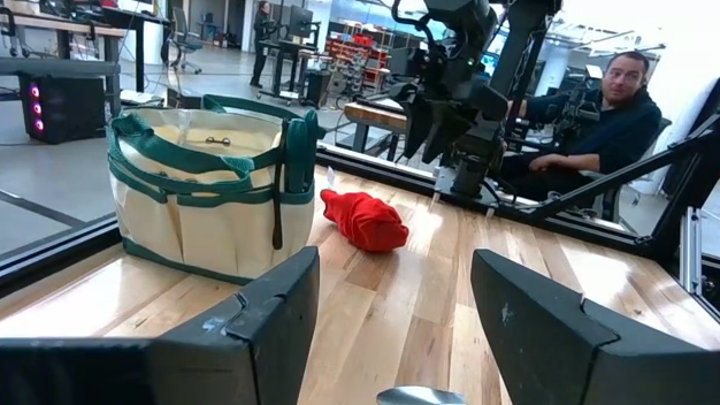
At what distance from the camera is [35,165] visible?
2.45 metres

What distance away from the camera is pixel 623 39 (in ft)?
11.85

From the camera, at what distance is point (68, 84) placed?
9.153 ft

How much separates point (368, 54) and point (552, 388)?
4.57 m

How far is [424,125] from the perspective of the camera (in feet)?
1.71

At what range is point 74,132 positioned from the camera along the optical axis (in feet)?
9.56

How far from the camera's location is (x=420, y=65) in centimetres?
44.9

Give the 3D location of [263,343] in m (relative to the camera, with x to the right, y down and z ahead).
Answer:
(-0.016, 0.024, 0.063)

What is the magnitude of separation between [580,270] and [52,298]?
0.68 meters

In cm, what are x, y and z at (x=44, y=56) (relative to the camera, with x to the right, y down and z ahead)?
(-261.9, -120.7, 309.6)

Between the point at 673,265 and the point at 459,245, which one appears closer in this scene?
the point at 459,245

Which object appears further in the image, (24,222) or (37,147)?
(37,147)

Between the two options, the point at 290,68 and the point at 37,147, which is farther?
the point at 290,68

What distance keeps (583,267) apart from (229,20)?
512.6 centimetres

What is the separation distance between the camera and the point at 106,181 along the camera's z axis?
245.2cm

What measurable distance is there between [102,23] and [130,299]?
3.51 meters

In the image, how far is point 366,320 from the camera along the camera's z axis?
37.2 centimetres
